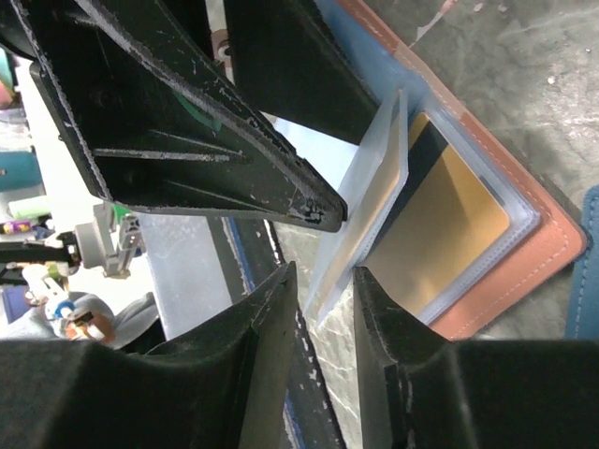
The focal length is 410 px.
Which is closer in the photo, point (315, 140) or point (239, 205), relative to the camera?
point (239, 205)

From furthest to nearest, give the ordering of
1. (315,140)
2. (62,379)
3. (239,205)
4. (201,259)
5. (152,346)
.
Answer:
(152,346) > (201,259) > (315,140) > (239,205) > (62,379)

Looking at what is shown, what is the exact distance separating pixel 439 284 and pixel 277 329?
83mm

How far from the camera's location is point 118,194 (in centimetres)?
14.4

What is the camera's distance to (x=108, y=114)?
0.133 m

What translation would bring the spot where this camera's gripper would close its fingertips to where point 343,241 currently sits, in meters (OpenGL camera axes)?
(0.009, 0.011, -0.014)

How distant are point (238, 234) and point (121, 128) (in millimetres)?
215

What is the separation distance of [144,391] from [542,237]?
0.120 metres

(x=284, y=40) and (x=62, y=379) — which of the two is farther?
(x=284, y=40)

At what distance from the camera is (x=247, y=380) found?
73 mm

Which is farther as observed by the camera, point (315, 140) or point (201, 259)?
point (201, 259)

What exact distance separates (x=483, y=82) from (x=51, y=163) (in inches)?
111.20

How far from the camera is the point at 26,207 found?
94.96 inches

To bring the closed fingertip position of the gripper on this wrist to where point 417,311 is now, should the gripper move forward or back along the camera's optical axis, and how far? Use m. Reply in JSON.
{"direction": "forward", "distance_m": 0.025}

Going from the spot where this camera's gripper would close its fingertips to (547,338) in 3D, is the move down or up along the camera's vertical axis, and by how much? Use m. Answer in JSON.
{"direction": "down", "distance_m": 0.020}

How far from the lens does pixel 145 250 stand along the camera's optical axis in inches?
30.60

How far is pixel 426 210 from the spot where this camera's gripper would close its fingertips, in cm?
4.8

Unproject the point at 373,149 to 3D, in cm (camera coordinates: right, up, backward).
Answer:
(3.0, 3.0, -16.1)

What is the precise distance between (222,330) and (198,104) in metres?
0.063

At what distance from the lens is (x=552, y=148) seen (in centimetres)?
11.6

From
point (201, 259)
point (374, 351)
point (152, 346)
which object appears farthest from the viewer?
point (152, 346)

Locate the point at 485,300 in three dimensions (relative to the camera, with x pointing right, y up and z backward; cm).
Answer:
(6.8, -2.8, -14.3)

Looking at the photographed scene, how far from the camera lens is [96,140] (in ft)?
0.433

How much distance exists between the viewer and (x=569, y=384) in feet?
0.095

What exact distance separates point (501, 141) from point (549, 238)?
0.117 ft

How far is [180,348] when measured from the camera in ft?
0.246

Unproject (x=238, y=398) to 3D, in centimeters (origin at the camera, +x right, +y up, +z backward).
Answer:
(-1.0, -2.8, -6.7)
